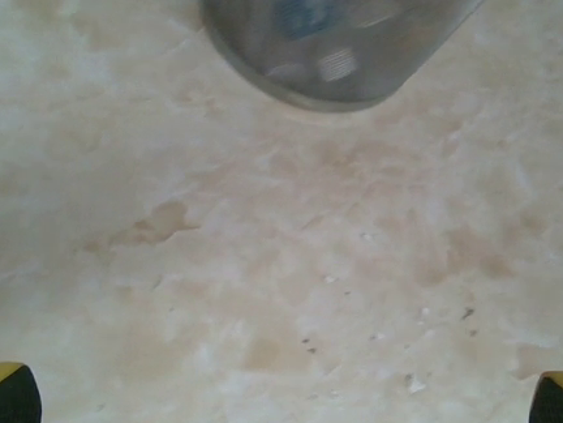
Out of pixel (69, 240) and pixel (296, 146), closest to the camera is pixel (69, 240).
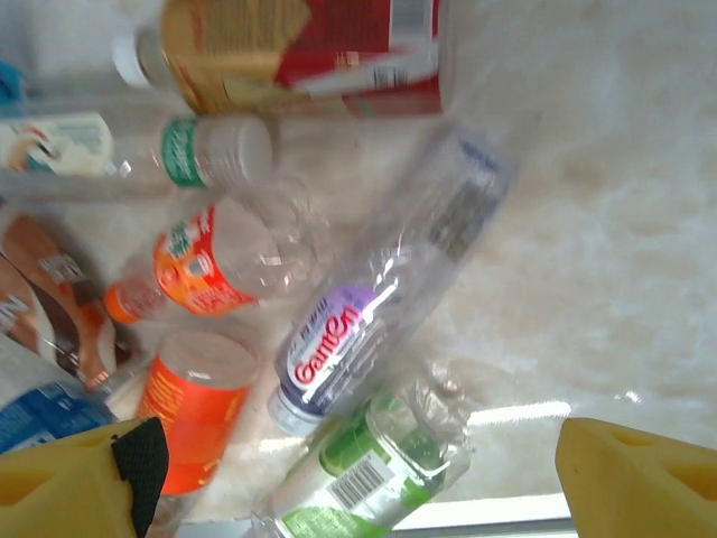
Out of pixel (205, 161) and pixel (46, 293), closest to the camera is pixel (205, 161).
